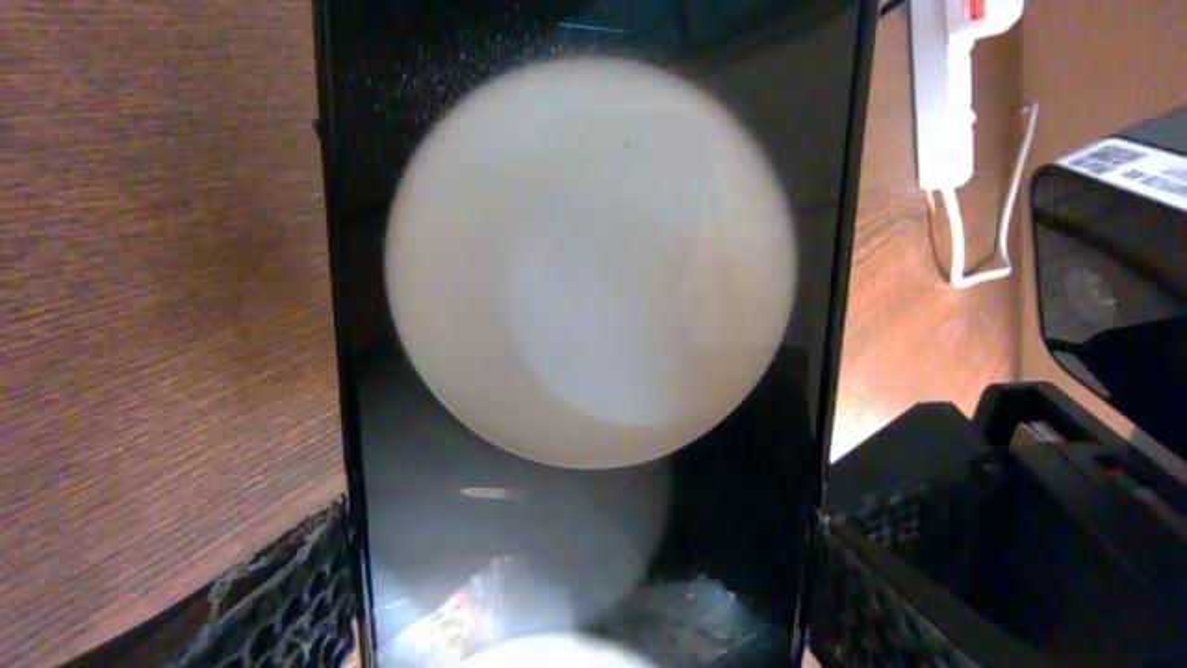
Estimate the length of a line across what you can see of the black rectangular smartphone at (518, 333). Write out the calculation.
Real size ≈ 7.2 cm
Edges: (336, 333), (839, 333)
Size in the image = 839 - 336 = 503 px
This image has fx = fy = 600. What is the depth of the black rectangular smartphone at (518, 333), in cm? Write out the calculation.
Depth = focal length · real size / size in the image = 600 · 7.2 / 503 = 8.6 cm
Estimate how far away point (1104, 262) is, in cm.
9.6
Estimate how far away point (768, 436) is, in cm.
9.0
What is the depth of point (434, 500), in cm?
8.8
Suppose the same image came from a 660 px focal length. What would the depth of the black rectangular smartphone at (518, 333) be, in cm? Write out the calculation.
Depth = focal length · real size / size in the image = 660 · 7.2 / 503 = 9.4 cm
